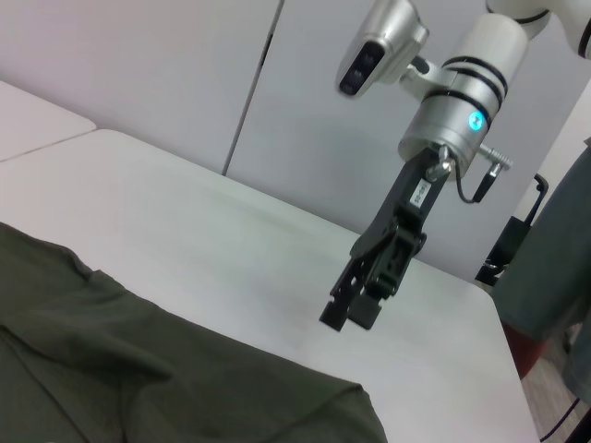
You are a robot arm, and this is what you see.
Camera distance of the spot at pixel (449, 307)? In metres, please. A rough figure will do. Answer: Its depth is about 0.68 m.
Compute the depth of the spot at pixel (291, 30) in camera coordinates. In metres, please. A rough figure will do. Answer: Its depth is about 0.72 m.
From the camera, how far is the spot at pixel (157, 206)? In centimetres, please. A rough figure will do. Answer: I'd estimate 63 cm.
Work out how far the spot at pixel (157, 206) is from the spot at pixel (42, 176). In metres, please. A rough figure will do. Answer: That's roughly 0.12 m.
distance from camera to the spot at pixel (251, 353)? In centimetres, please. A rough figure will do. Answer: Depth: 44 cm.
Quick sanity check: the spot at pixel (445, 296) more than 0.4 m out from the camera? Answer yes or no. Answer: Yes
